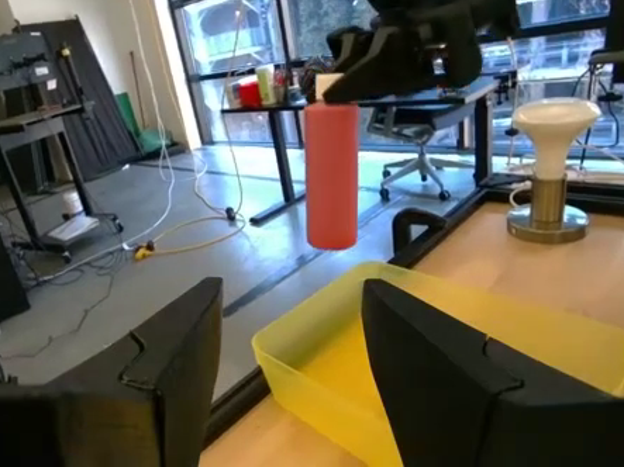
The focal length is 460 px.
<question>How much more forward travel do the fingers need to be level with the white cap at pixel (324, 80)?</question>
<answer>about 32.3cm</answer>
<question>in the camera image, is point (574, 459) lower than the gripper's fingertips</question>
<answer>yes</answer>
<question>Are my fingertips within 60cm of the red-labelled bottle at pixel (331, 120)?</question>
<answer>yes</answer>
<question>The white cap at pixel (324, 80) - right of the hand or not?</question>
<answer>yes</answer>
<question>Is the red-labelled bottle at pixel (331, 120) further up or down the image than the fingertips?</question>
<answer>up</answer>
